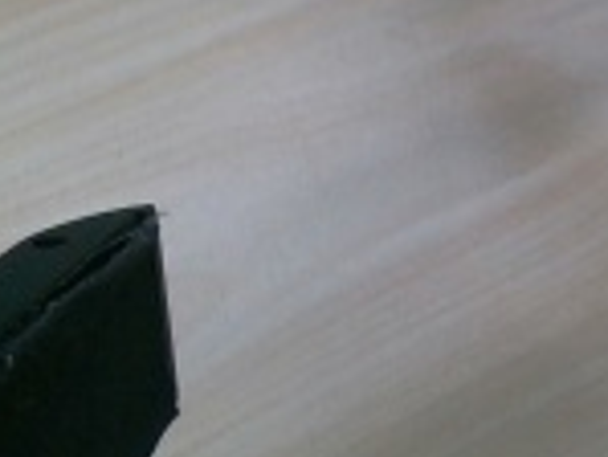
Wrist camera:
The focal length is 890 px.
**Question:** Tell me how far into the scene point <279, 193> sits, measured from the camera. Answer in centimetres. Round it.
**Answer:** Roughly 20 centimetres.

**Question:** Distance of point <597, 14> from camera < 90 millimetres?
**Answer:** no

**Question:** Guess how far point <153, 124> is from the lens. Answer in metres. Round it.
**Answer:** It's about 0.21 metres away.

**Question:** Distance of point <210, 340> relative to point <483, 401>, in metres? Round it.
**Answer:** Looks like 0.06 metres.

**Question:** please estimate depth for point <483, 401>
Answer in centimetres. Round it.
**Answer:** Approximately 18 centimetres.

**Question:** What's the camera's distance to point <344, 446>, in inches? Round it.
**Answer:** About 7 inches.

